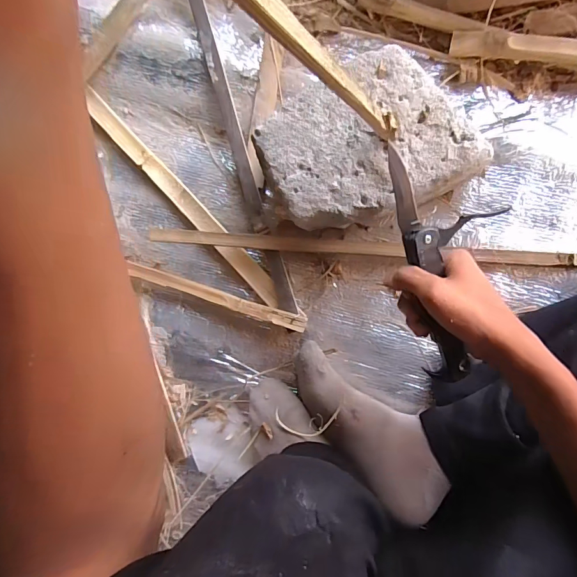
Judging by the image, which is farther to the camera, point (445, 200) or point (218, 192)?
point (218, 192)

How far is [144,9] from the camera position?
0.561 metres

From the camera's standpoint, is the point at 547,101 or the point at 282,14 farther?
the point at 547,101

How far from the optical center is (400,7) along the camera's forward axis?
18.26 inches

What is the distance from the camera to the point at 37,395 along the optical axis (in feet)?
0.493

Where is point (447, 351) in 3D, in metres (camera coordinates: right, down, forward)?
(0.157, 0.062, 0.362)

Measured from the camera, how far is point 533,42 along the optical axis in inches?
16.33

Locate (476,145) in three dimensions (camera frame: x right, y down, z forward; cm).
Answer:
(18.4, -13.8, 36.6)

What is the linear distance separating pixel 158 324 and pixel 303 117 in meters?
0.320

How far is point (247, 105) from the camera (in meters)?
0.532

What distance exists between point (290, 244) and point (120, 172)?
9.99 inches

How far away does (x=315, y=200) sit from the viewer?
414 millimetres

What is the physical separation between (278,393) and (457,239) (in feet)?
0.946

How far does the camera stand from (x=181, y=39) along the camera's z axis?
0.545 m

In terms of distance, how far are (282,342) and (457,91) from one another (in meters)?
0.376

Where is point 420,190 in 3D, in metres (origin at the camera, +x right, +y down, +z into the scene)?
(0.135, -0.097, 0.387)

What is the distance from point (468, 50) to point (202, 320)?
456mm

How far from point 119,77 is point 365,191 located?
1.267ft

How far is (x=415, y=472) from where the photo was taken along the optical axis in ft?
1.289

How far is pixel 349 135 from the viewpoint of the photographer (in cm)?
40.1

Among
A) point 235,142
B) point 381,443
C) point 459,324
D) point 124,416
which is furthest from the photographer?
point 235,142

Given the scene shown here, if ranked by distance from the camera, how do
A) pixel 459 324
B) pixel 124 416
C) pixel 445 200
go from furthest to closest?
pixel 445 200
pixel 459 324
pixel 124 416

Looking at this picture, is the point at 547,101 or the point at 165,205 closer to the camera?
the point at 547,101
